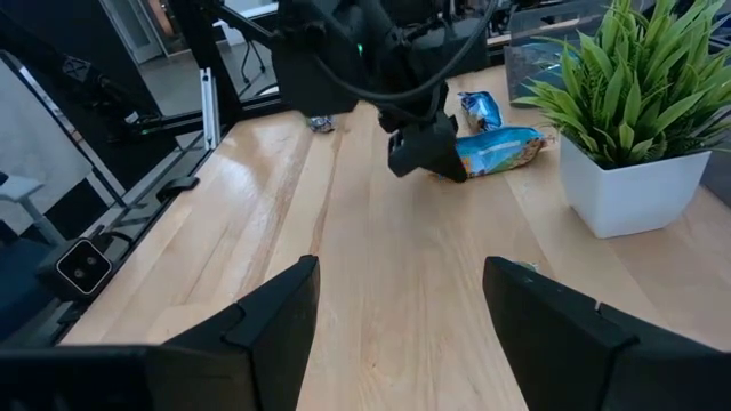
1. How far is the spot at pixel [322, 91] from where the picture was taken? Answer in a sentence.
The spot at pixel [322, 91] appears at a camera distance of 10.1 in.
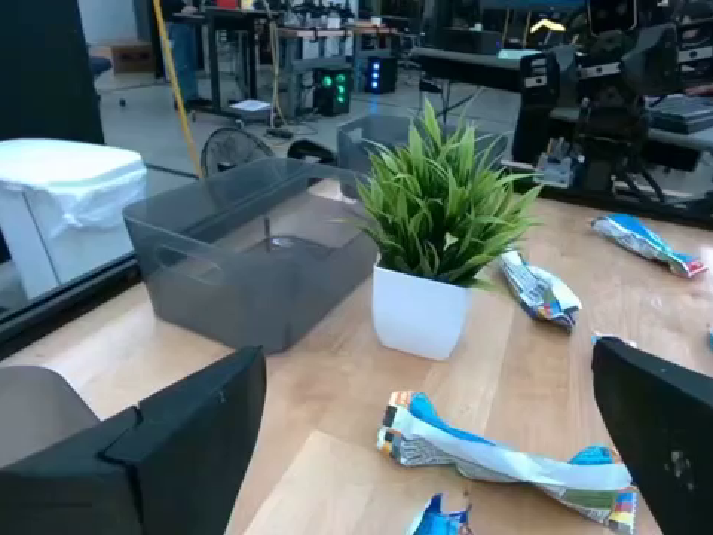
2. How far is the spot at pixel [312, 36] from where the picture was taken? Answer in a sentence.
The spot at pixel [312, 36] appears at a camera distance of 188.5 in.
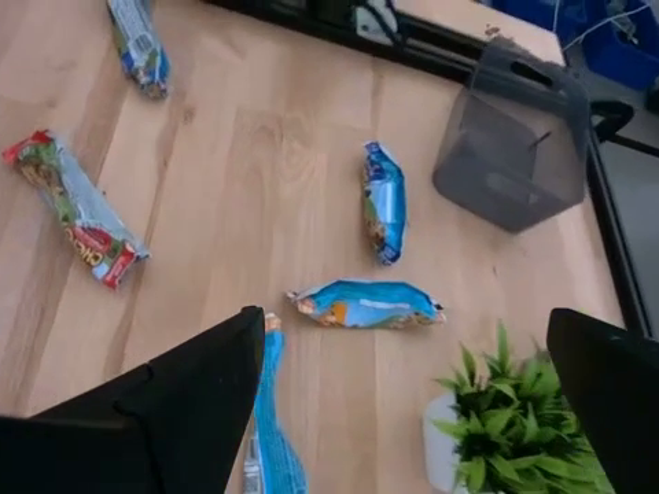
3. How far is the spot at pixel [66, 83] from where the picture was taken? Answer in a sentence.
The spot at pixel [66, 83] appears at a camera distance of 15.5 in.
